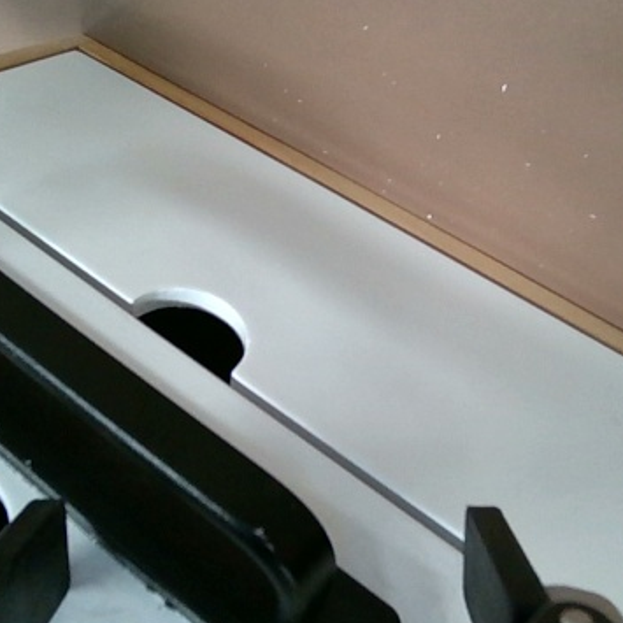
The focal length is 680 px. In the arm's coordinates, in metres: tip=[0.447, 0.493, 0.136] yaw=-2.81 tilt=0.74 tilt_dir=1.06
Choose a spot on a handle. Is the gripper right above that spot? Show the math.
Handle: pixel (67, 393)
Where the gripper would land: (272, 520)
Error right in the image: about -0.042 m
Error up in the image: about 0.034 m
Image right, in the arm's axes = (cos(yaw), sin(yaw)) = (cos(-2.81), sin(-2.81)) = (-0.946, -0.326)
Image up, in the arm's axes = (-sin(yaw), cos(yaw)) = (0.326, -0.946)
Move = error right * image right + error up * image up = -0.042 * (-0.946, -0.326) + 0.034 * (0.326, -0.946) = (0.051, -0.018) m
New position = tip + move = (0.447, 0.493) + (0.051, -0.018) = (0.498, 0.475) m
Length of the move = sqrt(0.051^2 + (-0.018)^2) = 0.054 m
Lined up (within 0.02 m)? 0.054 >= 0.02, so no
